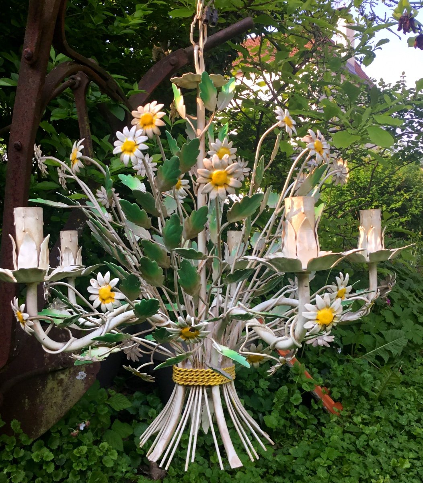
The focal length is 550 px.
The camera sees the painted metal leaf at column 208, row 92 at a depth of 26 in.
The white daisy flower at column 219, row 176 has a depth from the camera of 23 in.
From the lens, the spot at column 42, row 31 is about 29 in away.
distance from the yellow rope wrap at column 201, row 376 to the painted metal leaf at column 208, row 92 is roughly 14 in
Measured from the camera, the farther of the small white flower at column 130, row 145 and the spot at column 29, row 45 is the spot at column 29, row 45.
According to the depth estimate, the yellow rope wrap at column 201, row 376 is 27 in from the camera.
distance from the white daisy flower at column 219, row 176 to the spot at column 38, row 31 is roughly 14 in
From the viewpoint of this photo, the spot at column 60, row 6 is 29 in away.
